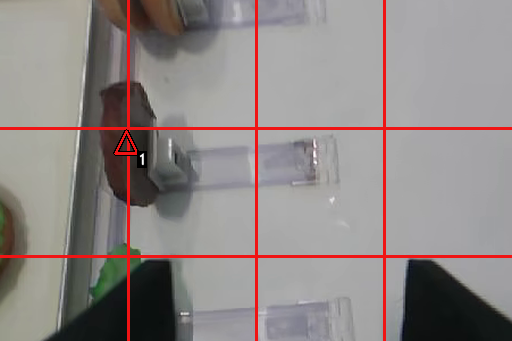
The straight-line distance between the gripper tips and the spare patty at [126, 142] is 262 millimetres.
